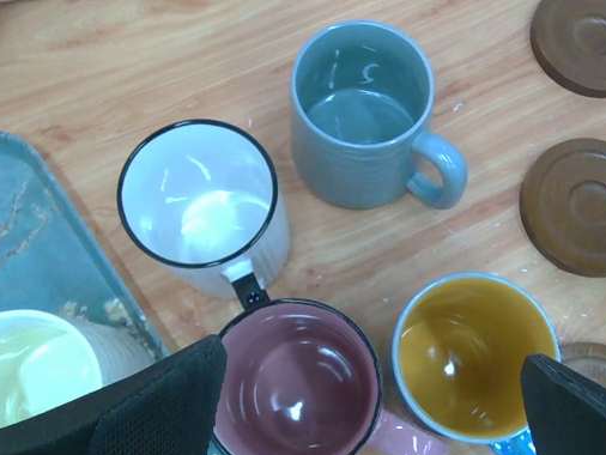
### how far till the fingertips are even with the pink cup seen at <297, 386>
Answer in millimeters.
97 mm

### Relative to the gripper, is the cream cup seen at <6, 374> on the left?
yep

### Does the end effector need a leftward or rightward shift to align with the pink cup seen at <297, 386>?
left

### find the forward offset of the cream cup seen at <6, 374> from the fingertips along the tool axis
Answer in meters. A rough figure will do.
0.07 m

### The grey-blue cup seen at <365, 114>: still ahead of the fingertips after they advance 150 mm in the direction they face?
yep

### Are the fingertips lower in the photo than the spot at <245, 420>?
nope

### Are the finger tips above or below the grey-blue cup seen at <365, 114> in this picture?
below

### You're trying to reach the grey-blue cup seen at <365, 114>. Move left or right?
left

